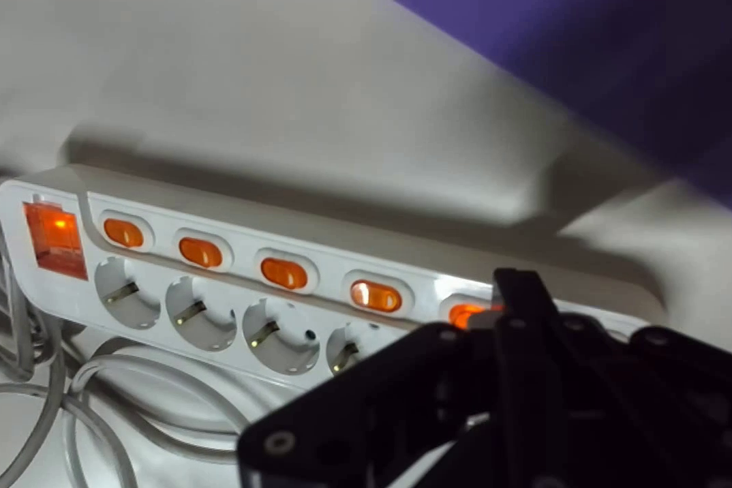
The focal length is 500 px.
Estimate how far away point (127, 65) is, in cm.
24.5
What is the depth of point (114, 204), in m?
0.224
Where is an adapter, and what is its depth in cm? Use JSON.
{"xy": [330, 272], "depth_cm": 21.1}
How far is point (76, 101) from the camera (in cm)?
26.1
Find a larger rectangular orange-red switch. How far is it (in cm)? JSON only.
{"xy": [55, 240], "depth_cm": 24.0}
